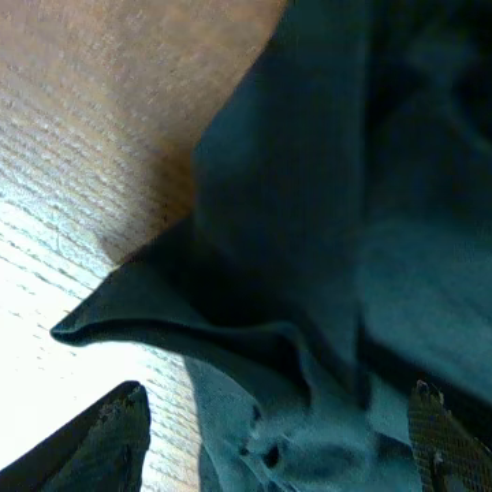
Robot, how far forward along the gripper's pointing direction is the fabric near (446,233) from your fingertips?
Options: 103 millimetres | 69 millimetres
Answer:
69 millimetres
Compute the lateral displacement of the fabric near (446,233) from the center of the fingertips.
Options: 58 millimetres to the right | 58 millimetres to the left
Answer:
58 millimetres to the right
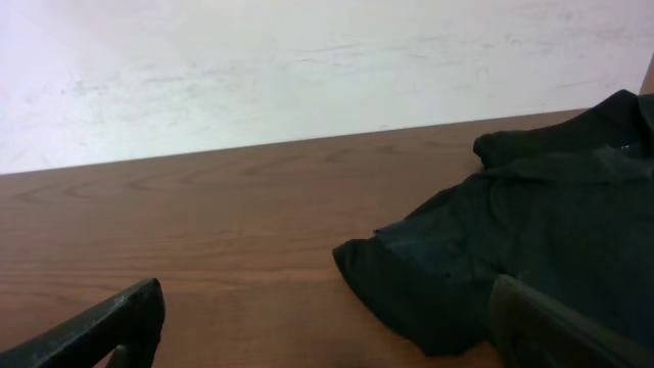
Robot, how far forward along the gripper's pointing direction is the fabric near (544,221) from your fingertips?
Options: 175 millimetres | 246 millimetres
Answer:
175 millimetres
Compute the lateral displacement of the fabric near (544,221) from the center of the fingertips.
Options: 190 millimetres to the left | 190 millimetres to the right
Answer:
190 millimetres to the right
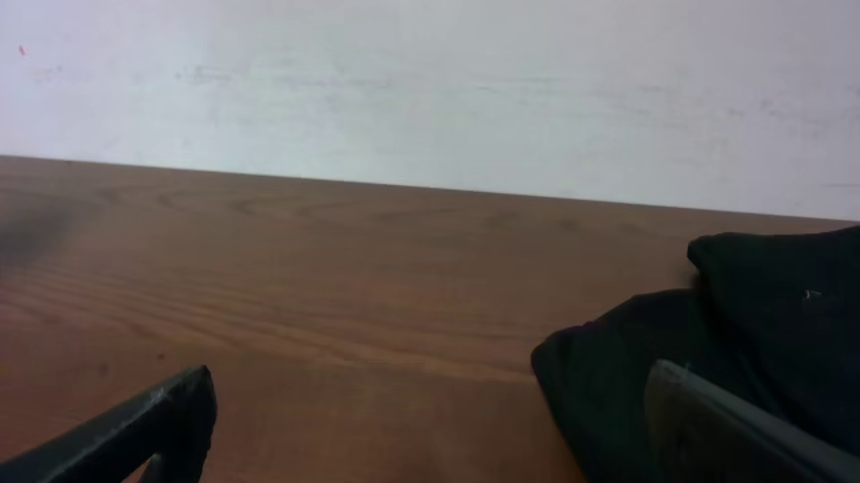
Robot, how far forward along the gripper's pointing direction is the dark fabric near (759,330) from your fingertips?
Options: 57 millimetres | 197 millimetres | 106 millimetres | 367 millimetres
Answer:
197 millimetres
Compute the lateral displacement of the dark fabric near (759,330) from the center of the fingertips.
Options: 250 millimetres to the left | 250 millimetres to the right
Answer:
250 millimetres to the right
